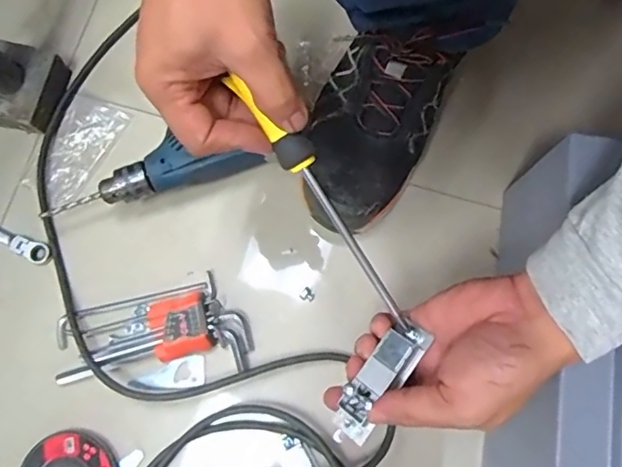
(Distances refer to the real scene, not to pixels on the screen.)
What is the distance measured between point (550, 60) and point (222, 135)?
401mm

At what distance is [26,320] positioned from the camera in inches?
19.65

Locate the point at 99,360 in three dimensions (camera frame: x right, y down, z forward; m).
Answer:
(-0.190, 0.114, 0.483)

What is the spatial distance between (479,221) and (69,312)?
399 mm

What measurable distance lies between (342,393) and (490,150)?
0.31 meters

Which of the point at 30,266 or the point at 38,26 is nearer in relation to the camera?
the point at 30,266

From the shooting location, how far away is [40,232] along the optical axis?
519mm

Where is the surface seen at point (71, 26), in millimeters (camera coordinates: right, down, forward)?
(-255, -220, 572)

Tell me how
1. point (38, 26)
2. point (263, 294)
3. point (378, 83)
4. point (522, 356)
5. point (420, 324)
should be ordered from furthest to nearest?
point (38, 26), point (263, 294), point (378, 83), point (420, 324), point (522, 356)

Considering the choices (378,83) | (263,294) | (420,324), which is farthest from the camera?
(263,294)

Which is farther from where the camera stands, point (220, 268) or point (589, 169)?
point (220, 268)

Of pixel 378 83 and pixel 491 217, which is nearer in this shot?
pixel 378 83

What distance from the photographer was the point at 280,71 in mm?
273

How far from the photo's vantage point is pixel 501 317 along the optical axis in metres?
0.31

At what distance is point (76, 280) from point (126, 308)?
5.8 centimetres

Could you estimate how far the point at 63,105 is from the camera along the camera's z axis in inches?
21.55

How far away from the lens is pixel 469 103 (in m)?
0.54

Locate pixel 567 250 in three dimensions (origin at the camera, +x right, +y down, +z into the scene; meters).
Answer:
(0.141, 0.010, 0.296)

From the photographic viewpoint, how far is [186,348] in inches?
19.04

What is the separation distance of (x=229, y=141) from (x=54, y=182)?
314 millimetres

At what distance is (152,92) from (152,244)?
0.27 m

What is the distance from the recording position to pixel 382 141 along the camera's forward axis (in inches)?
18.11

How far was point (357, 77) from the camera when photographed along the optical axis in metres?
0.47
